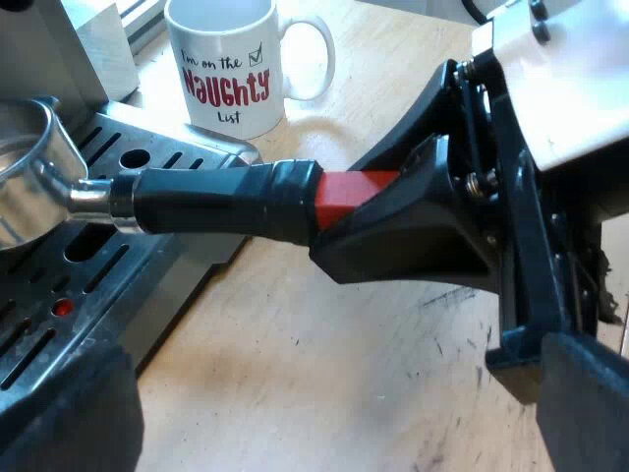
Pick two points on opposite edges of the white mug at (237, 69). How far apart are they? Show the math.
Actual size ≈ 12.2 cm
Edges: (178, 69), (334, 69)
Size in the image = 334 - 178 = 156 px
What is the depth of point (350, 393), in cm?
33.9
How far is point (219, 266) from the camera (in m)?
0.399
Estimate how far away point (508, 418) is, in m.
0.329
